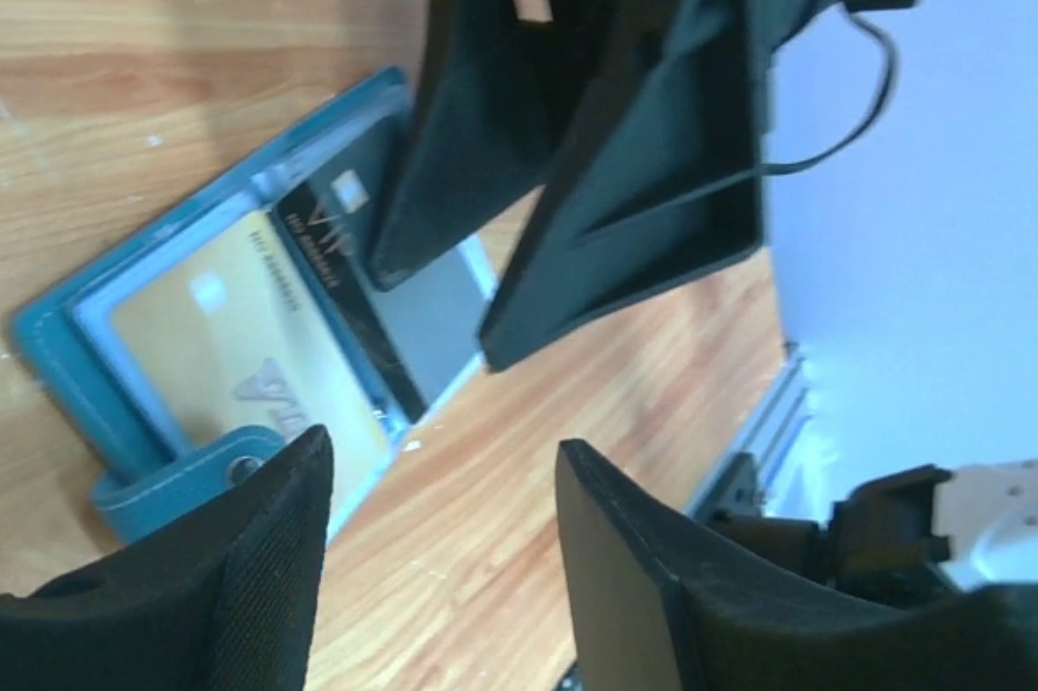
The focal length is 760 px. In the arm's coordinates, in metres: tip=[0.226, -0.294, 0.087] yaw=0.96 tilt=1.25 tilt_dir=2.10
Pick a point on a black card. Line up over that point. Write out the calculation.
Black card: at (342, 258)
Going straight down, the gripper lands at: (225, 450)
Error right in the picture ≈ 0.033 m
Error up in the picture ≈ 0.057 m
Picture right, in the arm's axes = (cos(yaw), sin(yaw)) = (cos(0.96), sin(0.96)) = (0.574, 0.819)
Picture up, in the arm's axes = (-sin(yaw), cos(yaw)) = (-0.819, 0.574)
Move = error right × picture right + error up × picture up = 0.033 × (0.574, 0.819) + 0.057 × (-0.819, 0.574) = (-0.028, 0.060) m
New position = tip + move = (0.226, -0.294) + (-0.028, 0.060) = (0.198, -0.234) m
Distance to move = √((-0.028)² + 0.060²) = 0.066 m
Already lined up (within 0.02 m)? 0.066 ≥ 0.02, so no
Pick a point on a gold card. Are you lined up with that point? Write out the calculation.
Gold card: at (217, 335)
Going straight down, the gripper lands at: (225, 450)
Error right in the picture ≈ -0.005 m
Error up in the picture ≈ 0.028 m
Picture right, in the arm's axes = (cos(yaw), sin(yaw)) = (cos(0.96), sin(0.96)) = (0.574, 0.819)
Picture up, in the arm's axes = (-sin(yaw), cos(yaw)) = (-0.819, 0.574)
Move = error right × picture right + error up × picture up = -0.005 × (0.574, 0.819) + 0.028 × (-0.819, 0.574) = (-0.026, 0.012) m
New position = tip + move = (0.226, -0.294) + (-0.026, 0.012) = (0.200, -0.282) m
Distance to move = √((-0.026)² + 0.012²) = 0.029 m
Lined up (within 0.02 m)? 0.029 ≥ 0.02, so no
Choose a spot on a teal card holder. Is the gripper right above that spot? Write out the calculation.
Teal card holder: at (50, 355)
Going straight down, the gripper lands at: (225, 450)
Error right in the picture ≈ -0.044 m
Error up in the picture ≈ 0.018 m
Picture right, in the arm's axes = (cos(yaw), sin(yaw)) = (cos(0.96), sin(0.96)) = (0.574, 0.819)
Picture up, in the arm's axes = (-sin(yaw), cos(yaw)) = (-0.819, 0.574)
Move = error right × picture right + error up × picture up = -0.044 × (0.574, 0.819) + 0.018 × (-0.819, 0.574) = (-0.040, -0.026) m
New position = tip + move = (0.226, -0.294) + (-0.040, -0.026) = (0.186, -0.320) m
Distance to move = √((-0.040)² + (-0.026)²) = 0.048 m
Lined up (within 0.02 m)? 0.048 ≥ 0.02, so no
